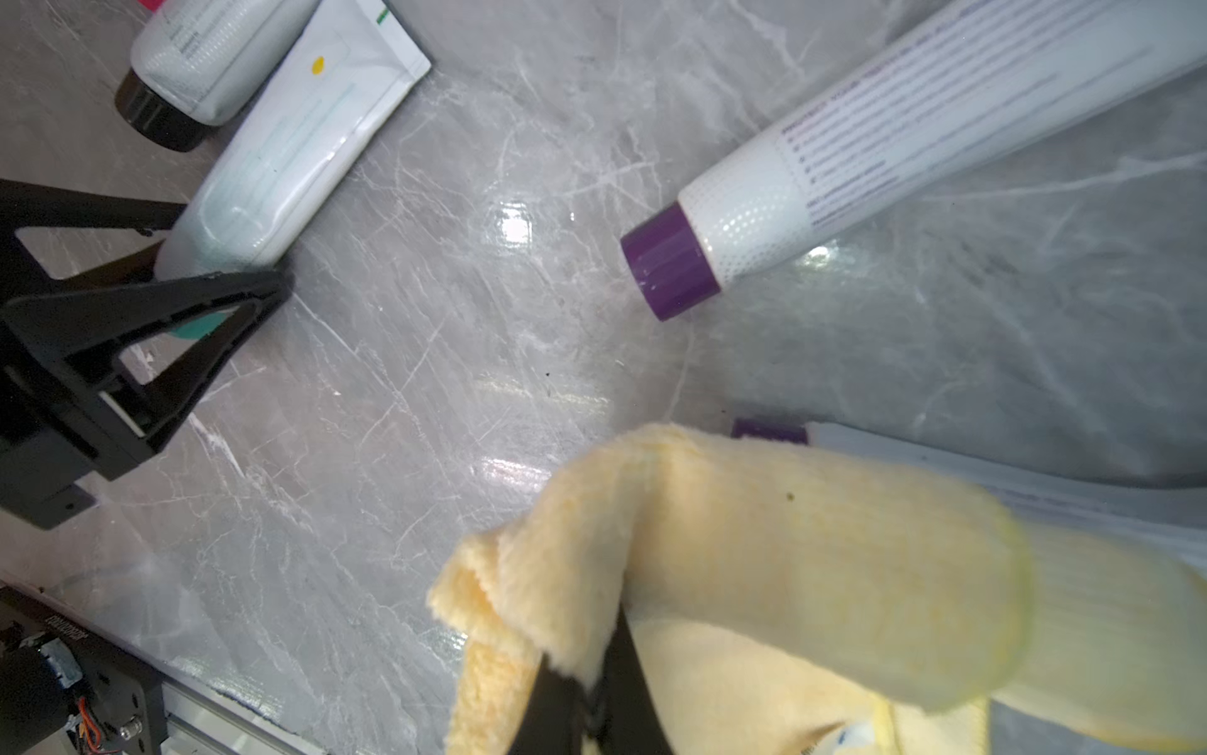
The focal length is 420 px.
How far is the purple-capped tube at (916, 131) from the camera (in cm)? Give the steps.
Actual span ≈ 2.9 cm
Opposite edges: (880, 54), (938, 178)
Span in the image = sqrt((938 - 880)^2 + (178 - 54)^2) = 137 px
Depth = focal length * actual span / span in the image = 420 * 2.9 / 137 = 8.9 cm
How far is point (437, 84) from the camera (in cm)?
15.7
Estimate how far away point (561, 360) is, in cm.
15.8
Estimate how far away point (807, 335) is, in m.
0.130
